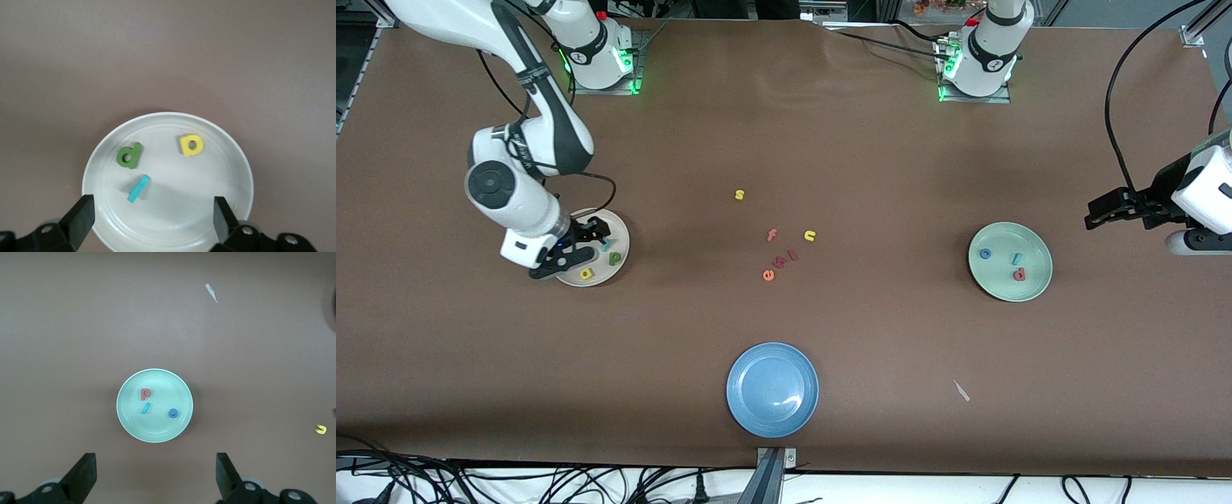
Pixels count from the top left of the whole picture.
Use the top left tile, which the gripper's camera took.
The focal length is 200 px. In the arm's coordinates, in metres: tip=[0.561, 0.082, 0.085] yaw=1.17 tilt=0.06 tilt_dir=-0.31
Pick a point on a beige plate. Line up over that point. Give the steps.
Beige plate: pixel (231, 142)
Spot straight below the gripper: (159, 163)
Gap right in the image ≈ 0.080 m
Gap up in the image ≈ 0.032 m
Image right, in the arm's axes = (cos(yaw), sin(yaw)) = (cos(1.17), sin(1.17)) = (0.390, 0.921)
Image up, in the arm's axes = (-sin(yaw), cos(yaw)) = (-0.921, 0.390)
Move = gap right × image right + gap up × image up = 0.080 × (0.390, 0.921) + 0.032 × (-0.921, 0.390) = (0.002, 0.086) m
New position = tip + move = (0.561, 0.082) + (0.002, 0.086) = (0.563, 0.168) m
Distance to move = √(0.002² + 0.086²) = 0.086 m
Lined up before the move (within 0.02 m)? 0.086 ≥ 0.02, so no
